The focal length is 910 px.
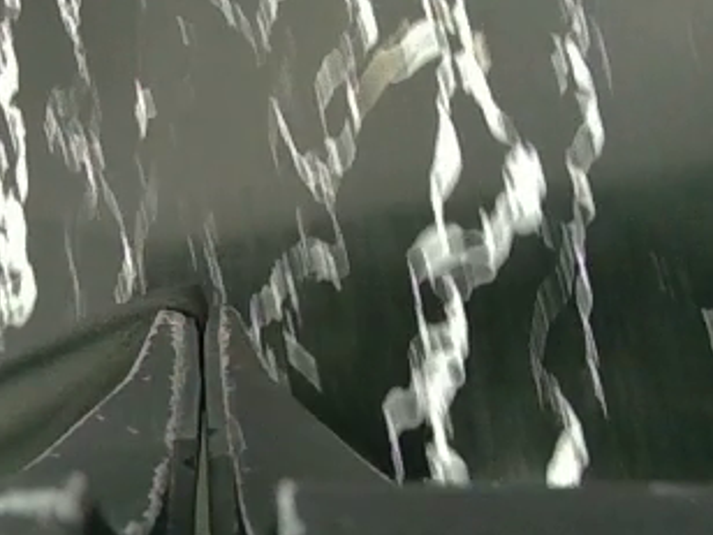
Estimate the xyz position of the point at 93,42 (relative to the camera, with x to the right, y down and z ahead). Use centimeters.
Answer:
(-11.5, -9.9, 38.3)

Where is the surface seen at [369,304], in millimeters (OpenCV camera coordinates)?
(3, 13, 323)

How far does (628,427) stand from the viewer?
0.289 meters

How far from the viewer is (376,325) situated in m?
0.321

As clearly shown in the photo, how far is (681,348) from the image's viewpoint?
28.6 centimetres

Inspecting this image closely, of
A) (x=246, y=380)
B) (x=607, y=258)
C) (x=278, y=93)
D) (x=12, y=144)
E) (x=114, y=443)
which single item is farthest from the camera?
(x=12, y=144)

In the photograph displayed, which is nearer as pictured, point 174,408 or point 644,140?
point 174,408

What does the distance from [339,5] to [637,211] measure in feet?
0.430

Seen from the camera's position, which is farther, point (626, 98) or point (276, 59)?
point (276, 59)

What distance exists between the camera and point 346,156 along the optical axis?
0.332 m

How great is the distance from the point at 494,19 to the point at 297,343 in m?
0.133

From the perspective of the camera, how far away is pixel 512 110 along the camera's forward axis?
31.3cm

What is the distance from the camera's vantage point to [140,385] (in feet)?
0.352

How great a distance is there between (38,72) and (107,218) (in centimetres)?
8.3

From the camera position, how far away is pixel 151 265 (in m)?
0.357

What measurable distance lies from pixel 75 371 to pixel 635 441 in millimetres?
208

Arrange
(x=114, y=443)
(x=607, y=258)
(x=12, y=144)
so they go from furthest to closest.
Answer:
1. (x=12, y=144)
2. (x=607, y=258)
3. (x=114, y=443)

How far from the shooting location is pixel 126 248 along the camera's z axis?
0.363 metres

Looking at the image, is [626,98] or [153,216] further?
[153,216]

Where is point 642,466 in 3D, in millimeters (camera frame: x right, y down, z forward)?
(83, 58, 287)

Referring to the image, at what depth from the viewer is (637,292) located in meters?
0.293

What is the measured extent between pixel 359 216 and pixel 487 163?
0.157 feet

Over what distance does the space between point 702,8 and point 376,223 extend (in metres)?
0.123
